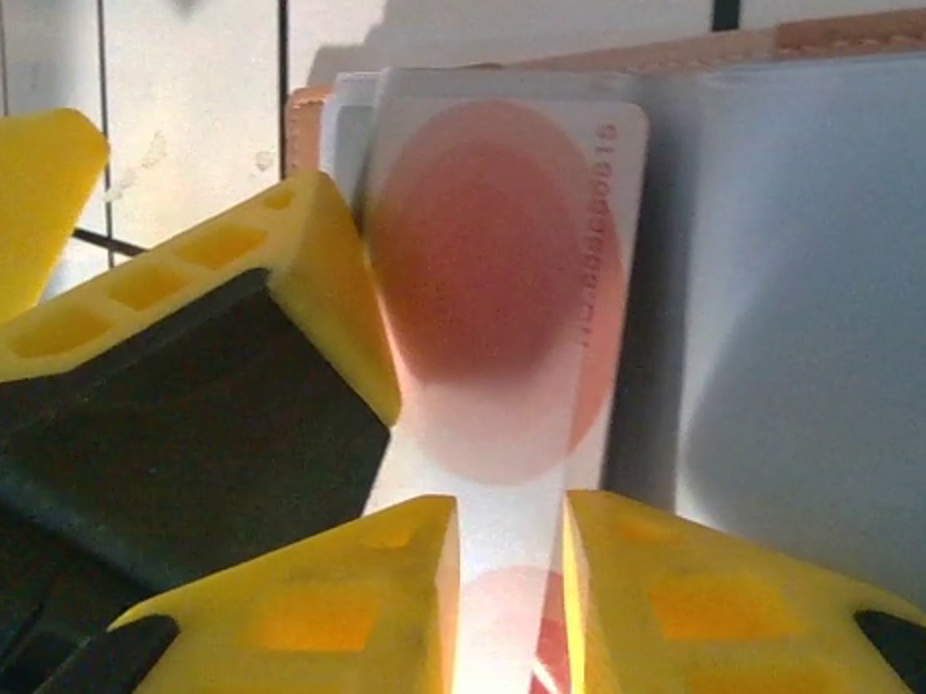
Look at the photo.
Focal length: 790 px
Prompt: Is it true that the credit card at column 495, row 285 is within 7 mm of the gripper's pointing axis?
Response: No.

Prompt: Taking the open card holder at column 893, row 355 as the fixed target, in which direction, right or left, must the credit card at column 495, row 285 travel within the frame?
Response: right

